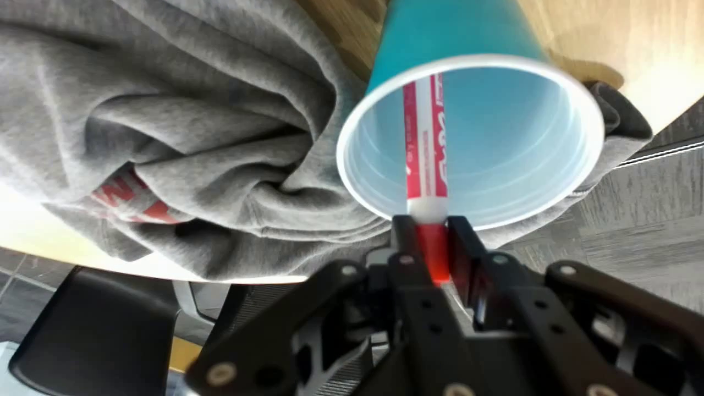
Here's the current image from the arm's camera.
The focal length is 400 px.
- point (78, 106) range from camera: 0.204 metres
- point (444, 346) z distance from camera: 0.083 metres
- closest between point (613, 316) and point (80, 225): point (613, 316)
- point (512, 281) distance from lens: 0.114 metres
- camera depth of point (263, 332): 0.094 metres
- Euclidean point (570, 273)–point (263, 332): 0.088 metres
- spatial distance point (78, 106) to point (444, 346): 0.213 metres
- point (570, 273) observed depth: 0.118 metres
